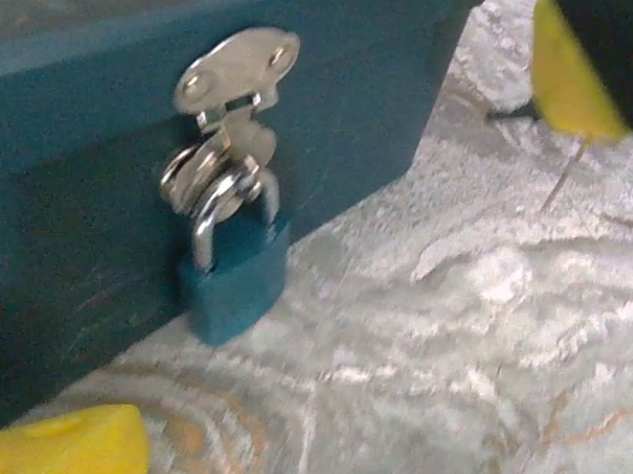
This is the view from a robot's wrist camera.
Operator: Which way should you move, and how far in each direction, so you point directly at the small teal padlock (metres)? A rough figure will do.
Robot: left by 0.03 / up by 0.02
Operator: What's the distance from the claw tips to the dark teal box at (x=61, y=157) (metres)? A rough figure will do. Just the number.
Robot: 0.07
Operator: I want to touch the silver hasp. How should I move, in my own frame (metres)? A rough figure will do.
Robot: left by 0.02 / up by 0.06 / forward by 0.01
